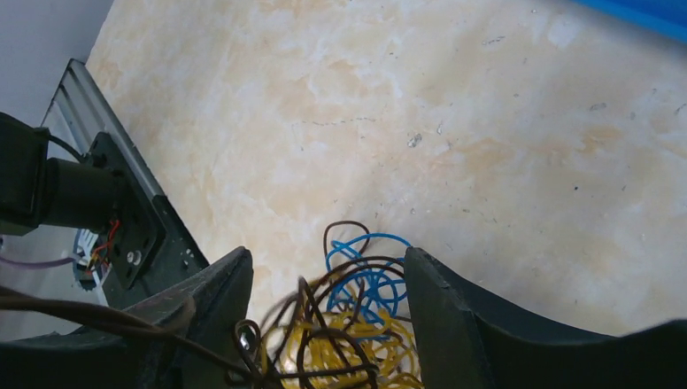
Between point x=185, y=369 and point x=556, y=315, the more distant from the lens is point x=556, y=315.
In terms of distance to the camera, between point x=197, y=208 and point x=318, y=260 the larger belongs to point x=197, y=208.
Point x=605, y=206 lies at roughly 158 millimeters from the camera.
